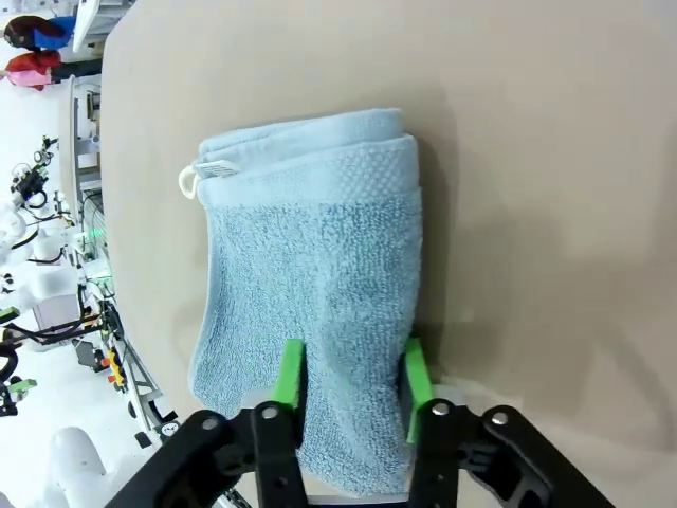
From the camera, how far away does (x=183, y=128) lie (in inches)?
11.52

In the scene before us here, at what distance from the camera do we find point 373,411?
0.459ft

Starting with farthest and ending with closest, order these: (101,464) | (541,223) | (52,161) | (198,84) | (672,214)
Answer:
(52,161)
(101,464)
(198,84)
(541,223)
(672,214)

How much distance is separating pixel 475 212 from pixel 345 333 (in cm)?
6.3

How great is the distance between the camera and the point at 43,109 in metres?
3.468

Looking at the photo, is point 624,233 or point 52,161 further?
point 52,161

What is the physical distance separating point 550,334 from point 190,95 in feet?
0.960

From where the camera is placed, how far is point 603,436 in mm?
104

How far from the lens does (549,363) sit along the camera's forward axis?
11.8 cm

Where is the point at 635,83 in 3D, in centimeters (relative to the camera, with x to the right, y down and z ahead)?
(8.5, -5.1, 7.9)

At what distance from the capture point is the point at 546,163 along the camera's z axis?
0.106 meters

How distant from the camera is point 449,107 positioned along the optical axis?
12.6 cm

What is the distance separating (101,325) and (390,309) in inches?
88.69

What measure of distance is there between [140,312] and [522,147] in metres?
0.586

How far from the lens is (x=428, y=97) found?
0.131m

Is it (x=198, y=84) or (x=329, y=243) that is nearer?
(x=329, y=243)

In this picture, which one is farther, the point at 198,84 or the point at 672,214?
the point at 198,84

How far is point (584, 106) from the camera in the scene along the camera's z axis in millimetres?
93

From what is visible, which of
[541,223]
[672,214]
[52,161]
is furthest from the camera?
[52,161]

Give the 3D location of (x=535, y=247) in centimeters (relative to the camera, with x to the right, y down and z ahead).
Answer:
(6.4, -0.4, 11.5)

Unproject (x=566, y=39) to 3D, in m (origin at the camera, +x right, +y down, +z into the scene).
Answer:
(0.069, -0.068, 0.090)

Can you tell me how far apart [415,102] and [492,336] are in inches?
3.62

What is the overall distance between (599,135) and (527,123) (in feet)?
0.079
